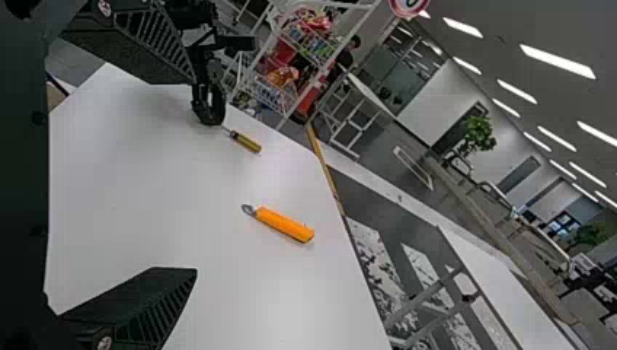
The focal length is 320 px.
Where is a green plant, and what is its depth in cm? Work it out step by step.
Pixel: (479, 142)
Edges: (468, 119), (478, 151)
Apparent size = sqrt((478 - 468)**2 + (151 - 119)**2) = 34 px
True size ~ 74.0 cm
Depth = focal length * true size / apparent size = 320 * 74.0 / 34 = 696.5 cm
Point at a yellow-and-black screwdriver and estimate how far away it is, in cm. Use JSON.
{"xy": [240, 137], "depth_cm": 74.0}
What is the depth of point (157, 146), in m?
0.546
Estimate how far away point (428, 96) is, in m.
7.014
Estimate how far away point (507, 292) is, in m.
1.261
